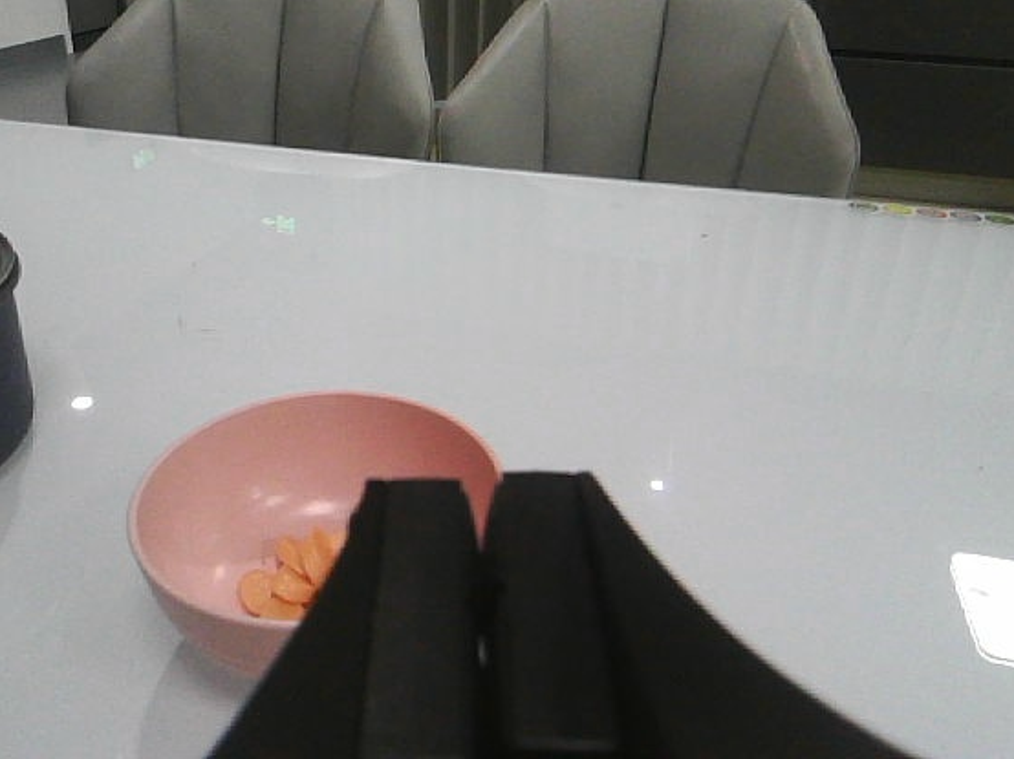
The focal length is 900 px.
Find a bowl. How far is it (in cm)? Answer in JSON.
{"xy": [279, 467], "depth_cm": 40.2}
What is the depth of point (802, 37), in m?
1.039
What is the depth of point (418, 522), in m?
0.101
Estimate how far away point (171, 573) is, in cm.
34.0
